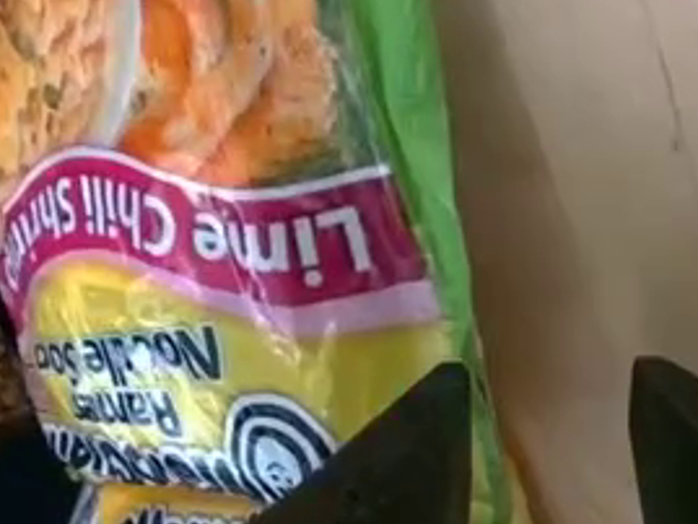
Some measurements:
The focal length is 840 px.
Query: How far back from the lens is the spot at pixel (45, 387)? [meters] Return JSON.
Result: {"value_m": 0.158}
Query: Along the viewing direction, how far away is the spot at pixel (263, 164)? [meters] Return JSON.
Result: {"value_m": 0.118}
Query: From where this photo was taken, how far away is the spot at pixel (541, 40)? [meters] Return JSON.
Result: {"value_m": 0.112}
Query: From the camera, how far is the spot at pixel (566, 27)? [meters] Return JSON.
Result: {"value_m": 0.108}
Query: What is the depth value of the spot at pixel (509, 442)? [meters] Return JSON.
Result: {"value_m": 0.138}
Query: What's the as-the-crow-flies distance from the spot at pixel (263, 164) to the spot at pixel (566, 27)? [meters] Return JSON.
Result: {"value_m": 0.045}
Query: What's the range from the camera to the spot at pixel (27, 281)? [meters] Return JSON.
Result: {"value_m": 0.154}
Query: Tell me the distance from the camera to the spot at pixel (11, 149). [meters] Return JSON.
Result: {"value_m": 0.149}
